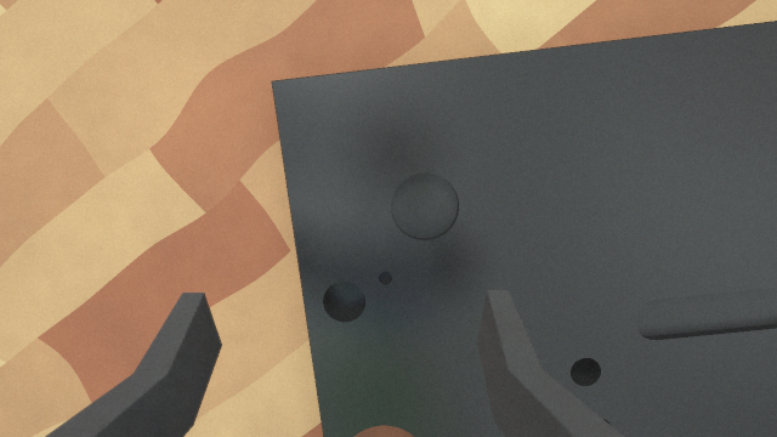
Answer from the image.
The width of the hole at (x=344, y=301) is 1.8 cm.
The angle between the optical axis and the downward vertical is 9 deg.
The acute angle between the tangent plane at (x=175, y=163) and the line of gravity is 90 deg.
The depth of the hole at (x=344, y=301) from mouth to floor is 1.2 cm.
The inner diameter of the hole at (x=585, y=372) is 1.3 cm.
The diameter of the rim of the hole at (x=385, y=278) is 0.6 cm.
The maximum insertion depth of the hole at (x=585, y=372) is 1.2 cm.
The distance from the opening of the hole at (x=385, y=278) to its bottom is 0.4 cm.
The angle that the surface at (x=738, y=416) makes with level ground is 0 deg.
